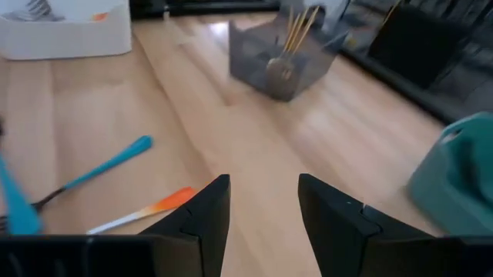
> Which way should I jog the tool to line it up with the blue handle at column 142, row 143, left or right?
Left.
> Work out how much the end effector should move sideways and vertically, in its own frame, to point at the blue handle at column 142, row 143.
Left: 126 mm; down: 47 mm.
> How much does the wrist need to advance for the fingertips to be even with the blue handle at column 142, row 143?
167 mm.
